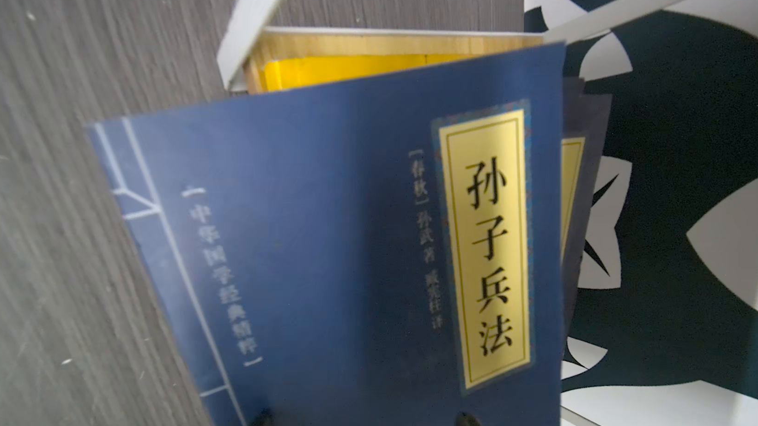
I'd like to know the distance between the yellow title label at <483, 145> and the navy book at <341, 218>. Give it in inches.
1.9 inches
Give the depth of the yellow title label at <483, 145> relative to the camera. Give it in inches.
3.7 inches
Need the yellow title label at <483, 145>'s length. Give it in inches.
3.4 inches
